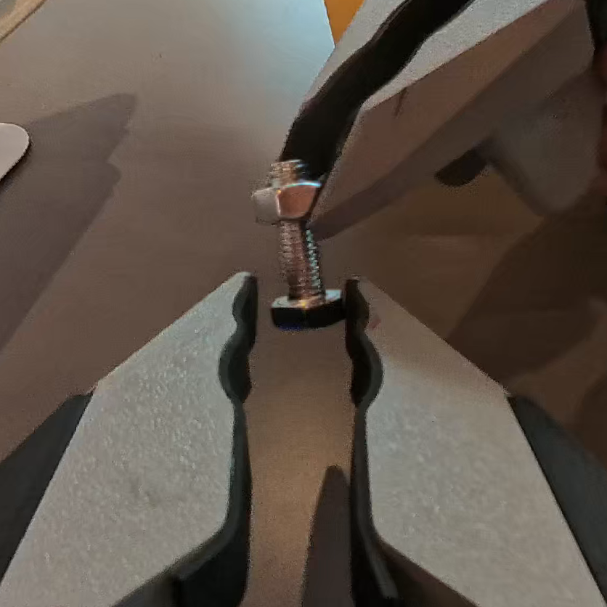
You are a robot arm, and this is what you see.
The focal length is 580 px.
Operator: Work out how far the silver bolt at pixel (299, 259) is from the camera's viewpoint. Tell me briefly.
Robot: Somewhere near 12.6 centimeters.
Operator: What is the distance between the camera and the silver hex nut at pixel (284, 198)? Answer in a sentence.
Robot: Its depth is about 13.0 centimeters.
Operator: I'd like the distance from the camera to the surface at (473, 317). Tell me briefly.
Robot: Depth: 21.1 centimeters.
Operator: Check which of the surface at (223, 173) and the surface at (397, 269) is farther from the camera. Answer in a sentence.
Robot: The surface at (223, 173) is further away.
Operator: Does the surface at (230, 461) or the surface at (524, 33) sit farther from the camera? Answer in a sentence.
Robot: The surface at (524, 33) is more distant.
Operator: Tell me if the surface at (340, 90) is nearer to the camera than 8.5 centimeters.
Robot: no
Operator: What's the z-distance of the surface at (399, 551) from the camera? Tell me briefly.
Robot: About 6.8 centimeters from the camera.
